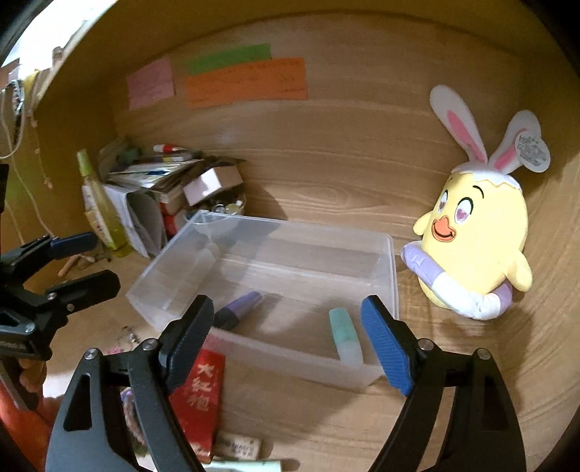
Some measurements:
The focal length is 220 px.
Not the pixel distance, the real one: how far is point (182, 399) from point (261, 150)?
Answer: 34.8 cm.
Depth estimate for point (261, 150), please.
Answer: 33.3 cm.
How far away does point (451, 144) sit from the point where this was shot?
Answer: 22.4 cm.
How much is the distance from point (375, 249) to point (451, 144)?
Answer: 18.9 cm.
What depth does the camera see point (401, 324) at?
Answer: 8.4 cm.
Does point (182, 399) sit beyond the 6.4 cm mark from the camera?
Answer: Yes.
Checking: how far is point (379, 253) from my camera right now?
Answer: 25.8 cm.
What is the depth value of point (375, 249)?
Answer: 25.6 cm.
